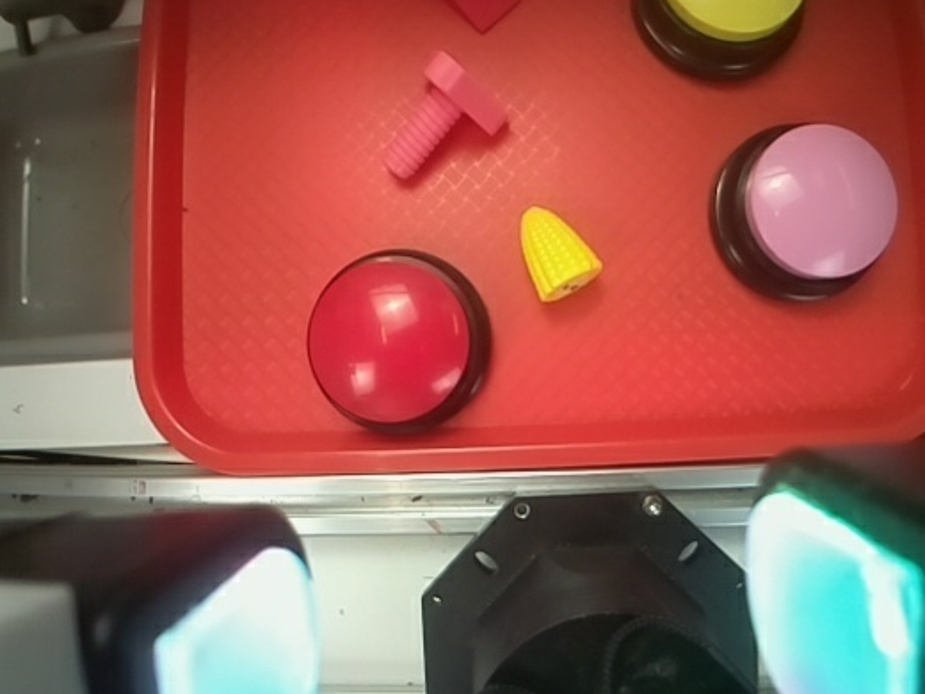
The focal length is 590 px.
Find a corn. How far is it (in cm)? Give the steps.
Location: (561, 262)
Opposite edges: (528, 268), (575, 233)
Span in pixels = √((575 − 528)² + (268 − 233)²) = 59 px
True span ≈ 2.6 cm
Depth = focal length × true span / span in pixels = 590 × 2.6 / 59 = 26.0 cm
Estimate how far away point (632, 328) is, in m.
0.286
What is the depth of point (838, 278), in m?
0.260
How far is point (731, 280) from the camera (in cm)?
28.8
